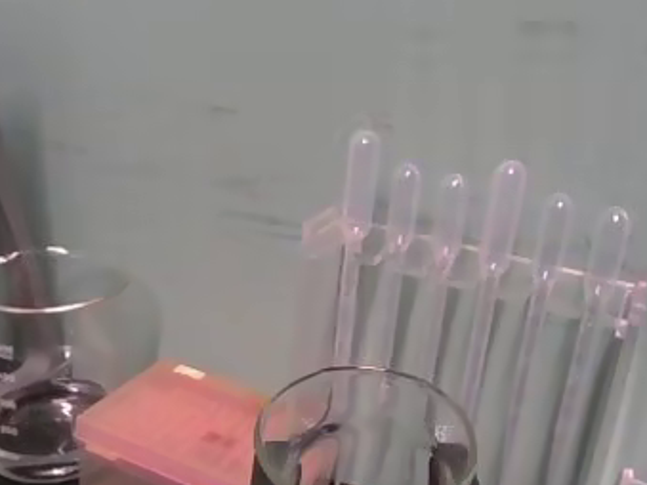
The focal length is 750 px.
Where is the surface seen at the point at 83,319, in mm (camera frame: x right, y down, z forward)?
(-132, 43, 415)

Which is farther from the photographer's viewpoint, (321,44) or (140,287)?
(140,287)

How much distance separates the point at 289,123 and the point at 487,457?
0.218 metres

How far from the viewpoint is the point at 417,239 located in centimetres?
37.4

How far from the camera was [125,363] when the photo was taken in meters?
0.463

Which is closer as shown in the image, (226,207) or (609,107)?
(609,107)

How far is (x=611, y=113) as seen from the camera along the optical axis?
1.133 ft

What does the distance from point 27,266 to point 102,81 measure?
0.411 ft

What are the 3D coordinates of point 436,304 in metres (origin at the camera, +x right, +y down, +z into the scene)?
(0.061, 0.033, 0.406)

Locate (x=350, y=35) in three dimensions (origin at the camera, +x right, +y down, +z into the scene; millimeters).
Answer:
(14, -107, 386)

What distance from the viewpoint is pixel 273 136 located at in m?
0.423

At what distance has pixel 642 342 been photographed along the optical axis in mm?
374

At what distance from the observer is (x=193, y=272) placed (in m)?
0.476

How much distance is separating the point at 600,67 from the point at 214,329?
0.276 m

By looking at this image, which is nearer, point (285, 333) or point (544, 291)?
point (544, 291)

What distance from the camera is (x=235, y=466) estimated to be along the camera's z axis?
397 mm

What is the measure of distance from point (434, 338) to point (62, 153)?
27.0 cm

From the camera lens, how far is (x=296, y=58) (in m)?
0.402

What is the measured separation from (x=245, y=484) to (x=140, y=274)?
170mm

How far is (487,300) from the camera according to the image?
0.391m

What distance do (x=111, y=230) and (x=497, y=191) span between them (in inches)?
10.43
